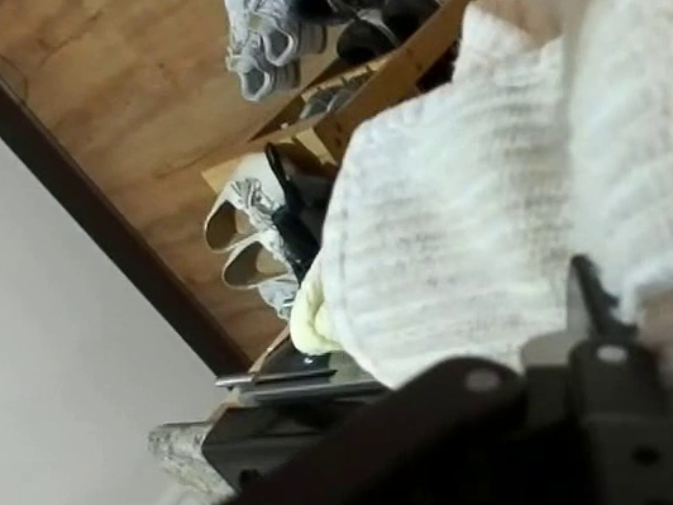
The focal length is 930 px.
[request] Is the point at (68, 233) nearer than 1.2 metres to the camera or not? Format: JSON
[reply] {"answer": false}
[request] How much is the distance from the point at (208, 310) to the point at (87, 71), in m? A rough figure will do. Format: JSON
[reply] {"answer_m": 0.81}
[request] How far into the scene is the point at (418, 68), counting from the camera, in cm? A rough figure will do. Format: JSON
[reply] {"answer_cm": 134}
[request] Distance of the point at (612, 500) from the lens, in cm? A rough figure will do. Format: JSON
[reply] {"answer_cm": 9}
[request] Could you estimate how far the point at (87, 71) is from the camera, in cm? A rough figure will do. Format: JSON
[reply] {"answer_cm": 233}
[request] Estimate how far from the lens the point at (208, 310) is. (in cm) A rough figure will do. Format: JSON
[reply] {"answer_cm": 282}
